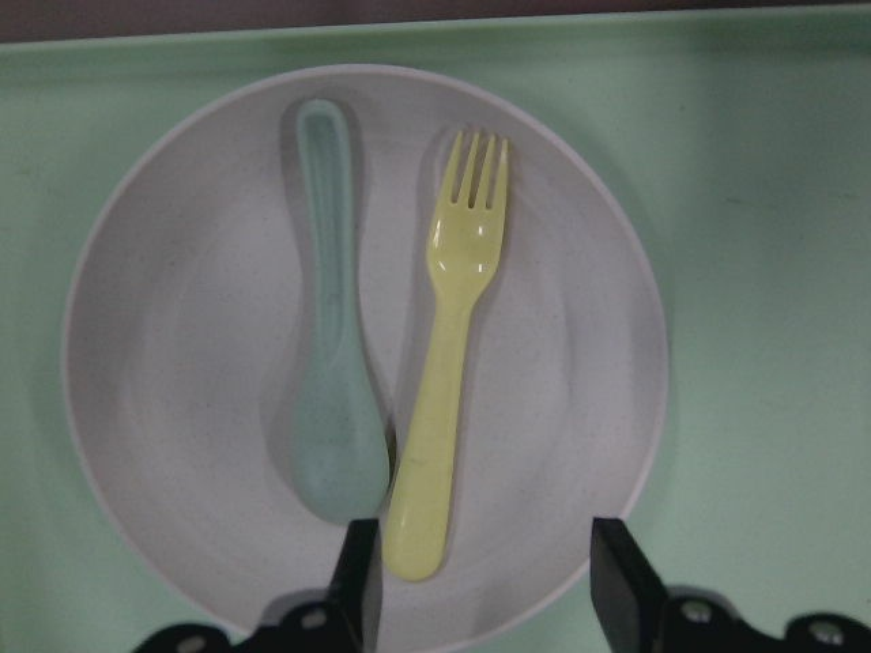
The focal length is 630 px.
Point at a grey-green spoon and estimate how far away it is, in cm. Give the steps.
Pixel: (327, 395)
Endpoints: (298, 110), (347, 523)
Size in the image = sqrt((347 - 298)^2 + (523 - 110)^2) = 416 px
True size: about 14.5 cm
Depth = focal length * true size / size in the image = 630 * 14.5 / 416 = 22.0 cm
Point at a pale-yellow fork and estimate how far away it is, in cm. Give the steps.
Pixel: (442, 408)
Endpoints: (402, 579), (485, 137)
Size in the image = sqrt((485 - 402)^2 + (579 - 137)^2) = 450 px
True size: about 15.8 cm
Depth = focal length * true size / size in the image = 630 * 15.8 / 450 = 22.1 cm
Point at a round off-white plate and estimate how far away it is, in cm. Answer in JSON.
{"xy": [177, 340], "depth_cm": 22.4}
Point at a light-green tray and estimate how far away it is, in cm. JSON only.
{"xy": [762, 271], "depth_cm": 22.7}
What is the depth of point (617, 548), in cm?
14.1
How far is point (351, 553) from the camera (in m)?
0.137
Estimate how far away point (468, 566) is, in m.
0.235
